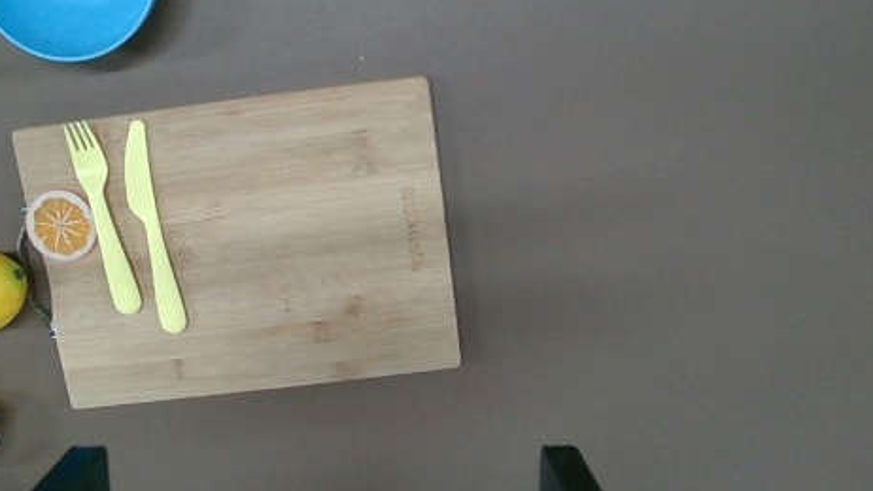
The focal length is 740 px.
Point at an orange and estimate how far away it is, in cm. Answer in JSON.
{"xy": [61, 235], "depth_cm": 58.1}
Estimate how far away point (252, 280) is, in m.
0.589
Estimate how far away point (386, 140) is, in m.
0.568
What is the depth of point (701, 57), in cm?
56.5
